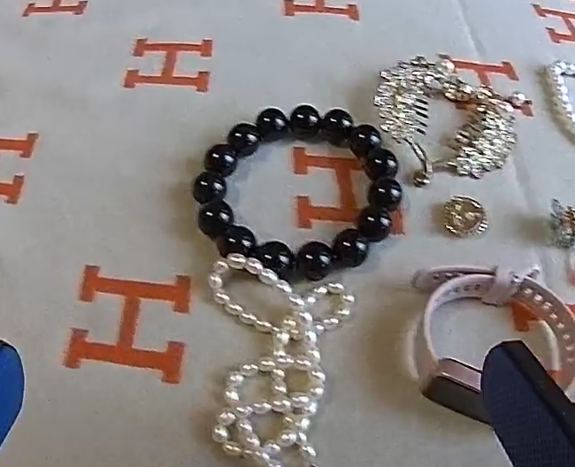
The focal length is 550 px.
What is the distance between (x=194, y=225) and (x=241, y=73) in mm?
97

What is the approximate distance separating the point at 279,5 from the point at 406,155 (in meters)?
0.13

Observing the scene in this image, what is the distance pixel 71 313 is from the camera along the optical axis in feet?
0.67

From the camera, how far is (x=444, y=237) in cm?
22.7

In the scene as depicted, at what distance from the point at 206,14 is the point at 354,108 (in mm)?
115

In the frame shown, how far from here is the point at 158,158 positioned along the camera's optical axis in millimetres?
246

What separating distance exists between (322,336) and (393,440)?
4.8 cm

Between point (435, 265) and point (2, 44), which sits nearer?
point (435, 265)

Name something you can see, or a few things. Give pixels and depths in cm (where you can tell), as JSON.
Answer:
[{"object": "pink watch", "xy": [498, 326], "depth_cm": 20.5}, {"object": "orange-and-grey H-pattern blanket", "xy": [109, 141], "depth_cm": 25.1}, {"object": "pearl necklace", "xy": [281, 371]}, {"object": "black bead bracelet", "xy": [299, 194]}, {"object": "gold leaf brooch", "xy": [454, 116], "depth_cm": 26.5}]

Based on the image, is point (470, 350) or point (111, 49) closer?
point (470, 350)

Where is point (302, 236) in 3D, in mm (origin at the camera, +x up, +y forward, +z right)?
(-1, 226, 6)

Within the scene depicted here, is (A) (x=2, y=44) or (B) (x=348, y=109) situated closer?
(B) (x=348, y=109)

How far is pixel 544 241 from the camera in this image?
0.23 metres

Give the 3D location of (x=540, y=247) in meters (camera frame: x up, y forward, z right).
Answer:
(-0.008, 0.225, 0.113)

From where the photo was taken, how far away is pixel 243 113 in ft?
0.86

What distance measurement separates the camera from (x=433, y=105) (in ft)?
0.88

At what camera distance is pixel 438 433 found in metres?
0.18

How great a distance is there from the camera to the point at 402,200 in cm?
23.7
